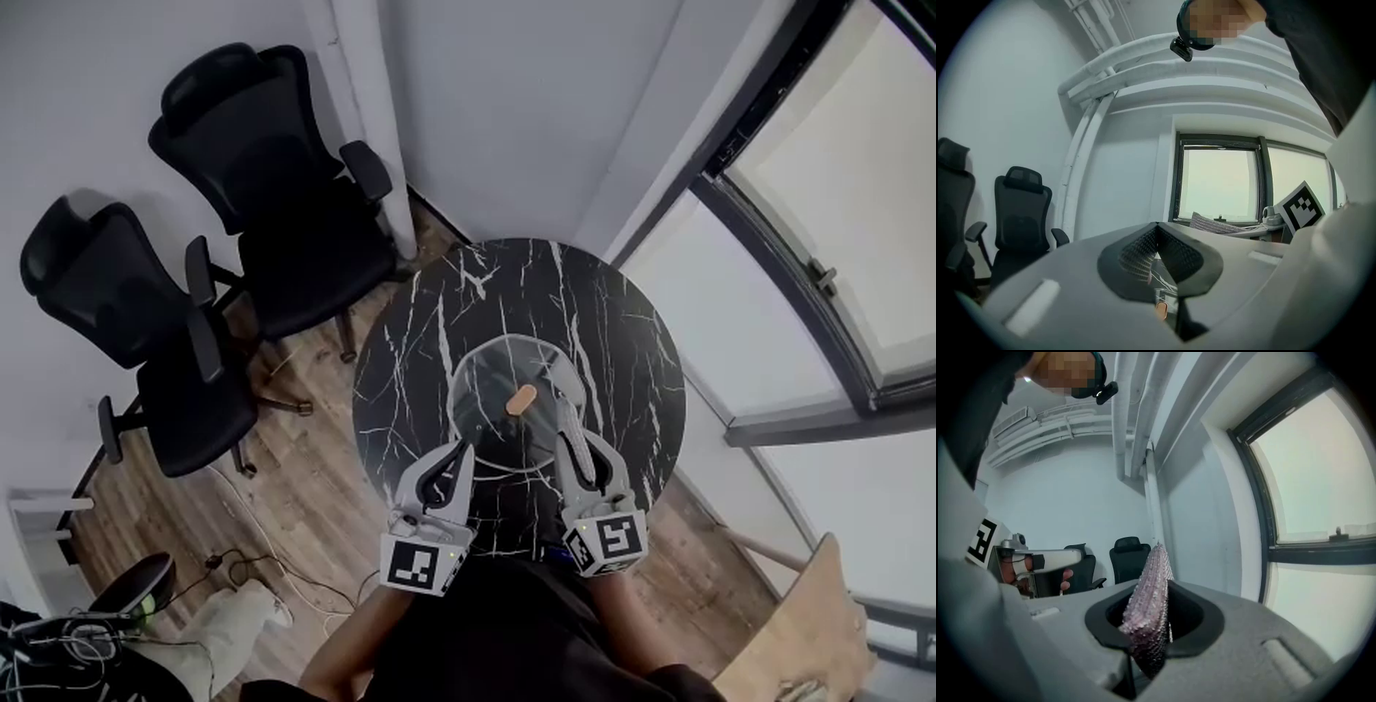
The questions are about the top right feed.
* **depth of pixel (x=1148, y=166) (millimeters):** 756
* **deeper of pixel (x=1143, y=78) and pixel (x=1149, y=101):** pixel (x=1149, y=101)
* **pixel (x=1151, y=216) depth value (millimeters):** 641
* **range to pixel (x=1145, y=157) (millimeters):** 781
* **Euclidean pixel (x=1168, y=76)–pixel (x=1151, y=216) (millimeters):** 1020
* **Euclidean distance pixel (x=1148, y=166) to pixel (x=1143, y=78) (millimeters):** 706
* **pixel (x=1168, y=76) camera range (millimeters):** 611
